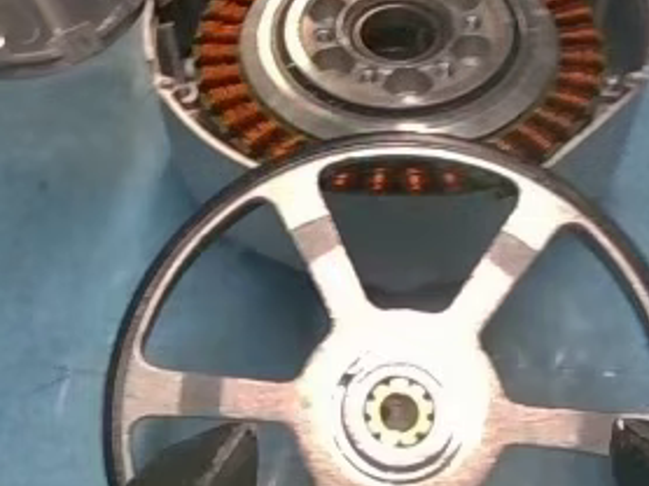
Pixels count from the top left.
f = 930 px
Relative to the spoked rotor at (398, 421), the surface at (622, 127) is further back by 2.1 in.
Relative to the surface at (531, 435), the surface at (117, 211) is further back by 2.9 in.
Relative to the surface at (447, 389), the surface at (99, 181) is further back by 3.1 in.
